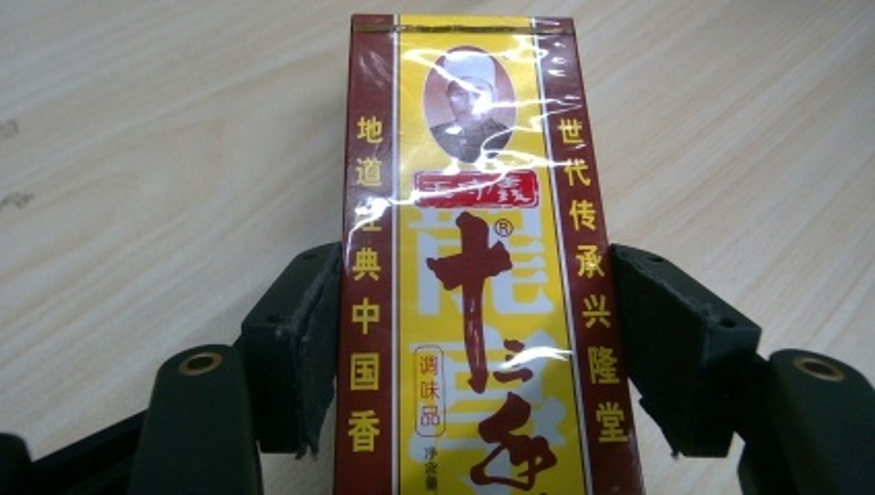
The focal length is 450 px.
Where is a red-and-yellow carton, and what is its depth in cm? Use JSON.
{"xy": [483, 409], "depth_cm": 7.7}
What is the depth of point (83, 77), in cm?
14.9
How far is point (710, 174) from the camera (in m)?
0.152
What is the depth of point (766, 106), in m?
0.165
